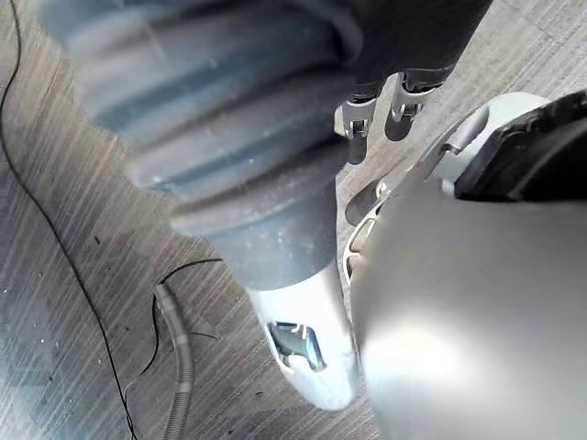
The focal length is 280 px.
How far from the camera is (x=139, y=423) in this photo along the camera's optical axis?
870mm

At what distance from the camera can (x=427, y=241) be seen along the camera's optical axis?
8.4cm

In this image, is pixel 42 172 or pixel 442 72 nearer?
pixel 442 72

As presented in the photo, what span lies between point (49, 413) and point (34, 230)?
2.267 ft

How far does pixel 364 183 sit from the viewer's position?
56.4 centimetres

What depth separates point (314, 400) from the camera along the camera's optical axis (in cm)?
8.2

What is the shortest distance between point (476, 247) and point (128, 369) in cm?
100.6

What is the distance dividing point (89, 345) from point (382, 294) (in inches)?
41.15

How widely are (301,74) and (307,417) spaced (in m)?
0.831

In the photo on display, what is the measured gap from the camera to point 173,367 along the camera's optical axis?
0.775 meters

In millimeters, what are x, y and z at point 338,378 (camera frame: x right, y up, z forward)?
(15, -41, 78)

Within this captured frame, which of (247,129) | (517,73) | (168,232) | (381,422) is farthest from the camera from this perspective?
(168,232)

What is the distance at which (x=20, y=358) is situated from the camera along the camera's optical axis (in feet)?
3.121

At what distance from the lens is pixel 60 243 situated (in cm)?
78.6

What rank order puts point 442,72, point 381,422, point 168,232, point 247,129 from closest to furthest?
point 247,129 < point 381,422 < point 442,72 < point 168,232

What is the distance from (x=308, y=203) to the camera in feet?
0.179

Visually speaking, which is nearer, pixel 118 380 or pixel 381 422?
pixel 381 422

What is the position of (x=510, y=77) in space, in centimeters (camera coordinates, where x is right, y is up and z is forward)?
(39.3, 27.0, 48.3)

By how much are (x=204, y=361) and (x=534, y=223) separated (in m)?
0.831

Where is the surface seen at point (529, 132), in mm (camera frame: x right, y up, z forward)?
(75, 31, 85)

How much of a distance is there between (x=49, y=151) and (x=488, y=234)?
0.960m

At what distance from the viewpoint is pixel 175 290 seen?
727 millimetres

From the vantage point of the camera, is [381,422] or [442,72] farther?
[442,72]
